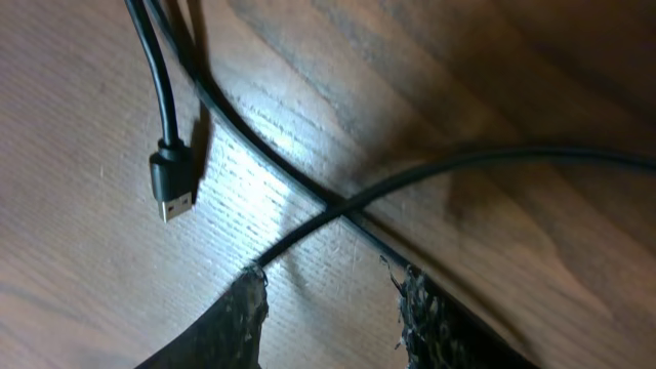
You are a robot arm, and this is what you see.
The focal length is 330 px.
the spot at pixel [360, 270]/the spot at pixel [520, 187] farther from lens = the spot at pixel [360, 270]
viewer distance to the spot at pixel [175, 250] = 15.2 cm
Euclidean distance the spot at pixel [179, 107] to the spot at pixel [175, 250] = 6.8 cm
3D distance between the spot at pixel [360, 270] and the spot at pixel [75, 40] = 13.6 cm
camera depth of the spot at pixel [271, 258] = 13.9 cm
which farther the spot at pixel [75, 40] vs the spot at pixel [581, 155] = the spot at pixel [75, 40]
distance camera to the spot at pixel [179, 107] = 12.1 cm
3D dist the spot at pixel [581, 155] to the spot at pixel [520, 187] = 1.8 cm
